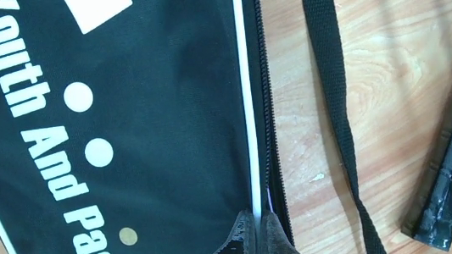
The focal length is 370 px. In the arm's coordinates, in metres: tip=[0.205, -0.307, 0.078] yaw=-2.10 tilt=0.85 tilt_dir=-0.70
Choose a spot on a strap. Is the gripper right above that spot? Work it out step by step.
Strap: pixel (329, 59)
Spot straight below the gripper: (245, 208)
Gap right in the image ≈ 0.052 m
Gap up in the image ≈ 0.085 m
Image right, in the arm's axes = (cos(yaw), sin(yaw)) = (cos(-2.10), sin(-2.10)) = (-0.505, -0.863)
Image up, in the arm's axes = (-sin(yaw), cos(yaw)) = (0.863, -0.505)
Move = gap right × image right + gap up × image up = 0.052 × (-0.505, -0.863) + 0.085 × (0.863, -0.505) = (0.047, -0.088) m
New position = tip + move = (0.205, -0.307) + (0.047, -0.088) = (0.252, -0.395) m
Distance to move = √(0.047² + (-0.088)²) = 0.100 m
Lined up (within 0.02 m)? 0.100 ≥ 0.02, so no
